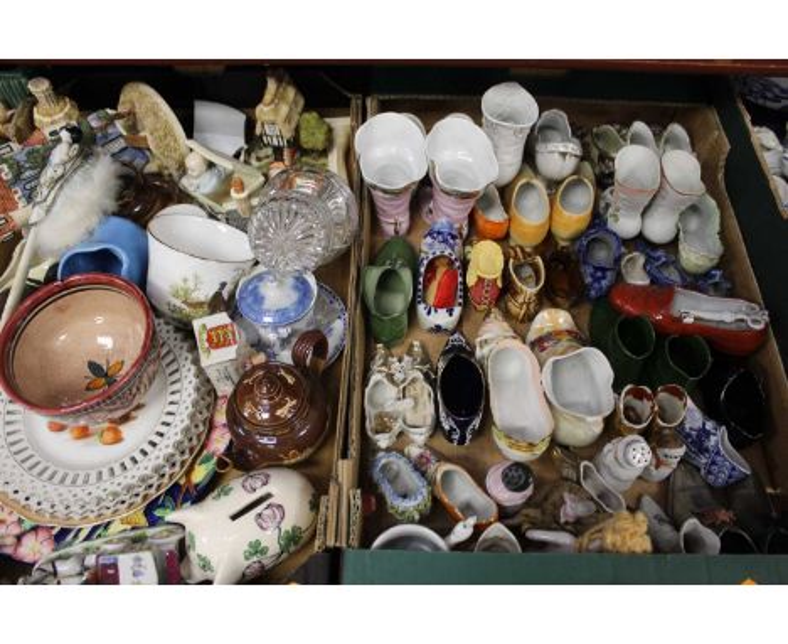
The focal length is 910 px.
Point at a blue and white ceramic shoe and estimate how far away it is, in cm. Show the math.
Pixel: (460, 390)
Endpoints: (458, 332), (462, 444)
Span in the image = √((462 - 458)² + (444 - 332)²) = 112 px
Actual span ≈ 10.9 cm
Distance from the camera = focal length × actual span / span in the image = 910 × 10.9 / 112 = 88.6 cm
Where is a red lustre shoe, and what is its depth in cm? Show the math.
Pixel: (696, 316)
Endpoints: (610, 294), (765, 332)
Span in the image = √((765 - 610)² + (332 - 294)²) = 160 px
Actual span ≈ 16.2 cm
Distance from the camera = focal length × actual span / span in the image = 910 × 16.2 / 160 = 92.1 cm
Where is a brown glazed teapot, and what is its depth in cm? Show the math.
Pixel: (280, 408)
Endpoints: (246, 469), (320, 332)
Span in the image = √((320 - 246)² + (469 - 332)²) = 156 px
Actual span ≈ 14.1 cm
Distance from the camera = focal length × actual span / span in the image = 910 × 14.1 / 156 = 82.2 cm
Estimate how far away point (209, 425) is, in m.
0.867
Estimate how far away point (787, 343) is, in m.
0.899
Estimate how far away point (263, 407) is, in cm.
80.8
